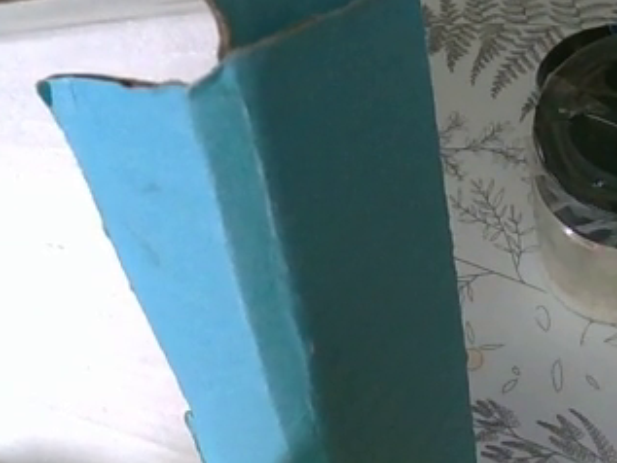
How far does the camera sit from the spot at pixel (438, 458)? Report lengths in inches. 3.4in from the camera.
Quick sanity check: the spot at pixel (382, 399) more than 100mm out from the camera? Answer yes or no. No.
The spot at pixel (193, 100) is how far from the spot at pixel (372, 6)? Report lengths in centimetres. approx 1.9cm
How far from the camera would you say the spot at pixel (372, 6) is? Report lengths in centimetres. It's about 6.5cm away.
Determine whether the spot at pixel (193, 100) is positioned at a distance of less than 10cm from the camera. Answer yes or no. Yes.
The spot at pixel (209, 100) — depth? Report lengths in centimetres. It's about 5.6cm away.
